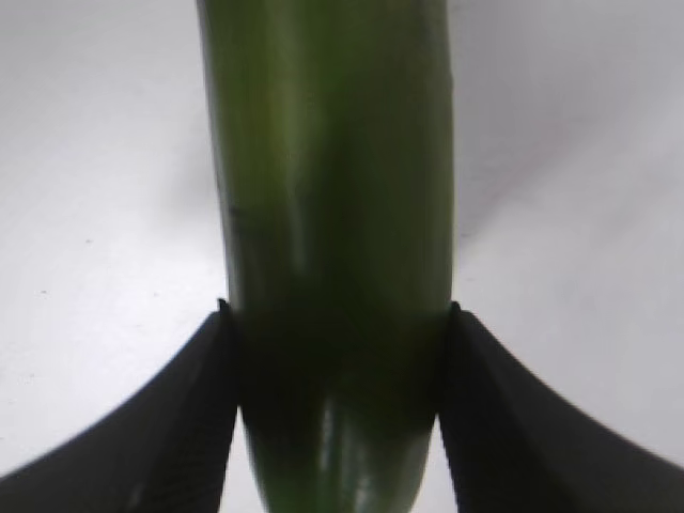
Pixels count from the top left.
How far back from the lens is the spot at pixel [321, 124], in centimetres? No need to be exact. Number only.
9

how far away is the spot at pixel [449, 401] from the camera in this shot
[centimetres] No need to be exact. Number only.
11

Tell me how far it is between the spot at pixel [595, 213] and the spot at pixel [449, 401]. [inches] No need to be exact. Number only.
4

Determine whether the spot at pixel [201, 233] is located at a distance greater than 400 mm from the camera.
Nope

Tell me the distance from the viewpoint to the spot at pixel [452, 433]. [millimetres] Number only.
106

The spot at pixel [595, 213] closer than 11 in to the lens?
Yep

